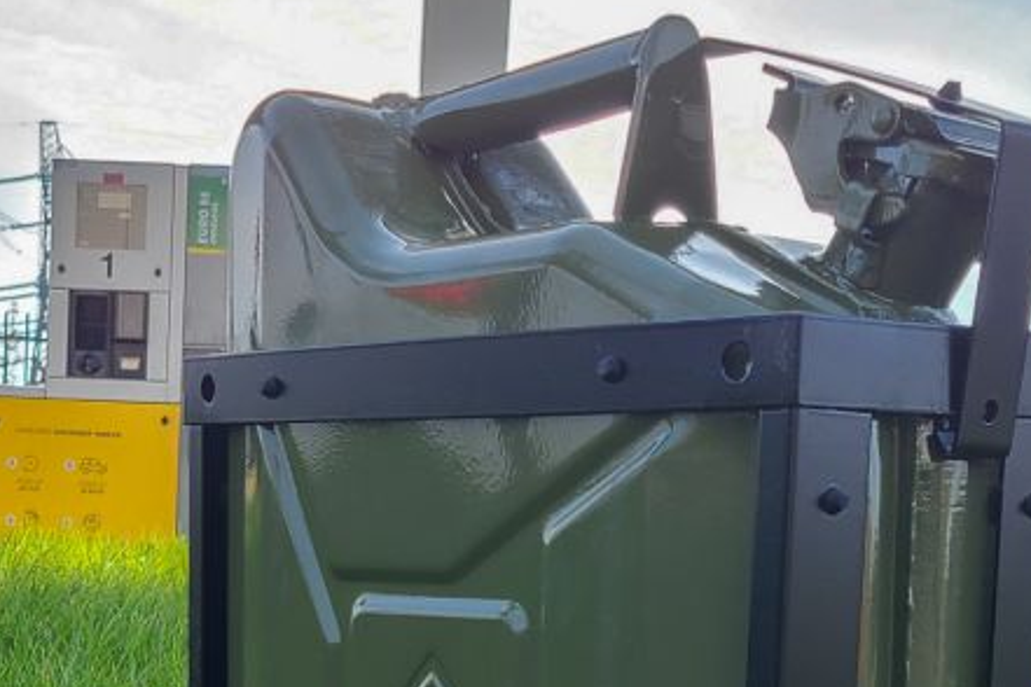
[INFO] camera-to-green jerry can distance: 973 mm.
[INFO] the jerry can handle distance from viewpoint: 1093 mm.
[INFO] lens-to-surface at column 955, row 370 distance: 961 mm.
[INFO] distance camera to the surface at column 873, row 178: 1002 mm.
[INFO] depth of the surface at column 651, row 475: 971 mm.
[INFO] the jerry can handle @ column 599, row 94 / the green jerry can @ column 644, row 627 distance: 252 mm.
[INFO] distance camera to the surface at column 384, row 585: 1070 mm.
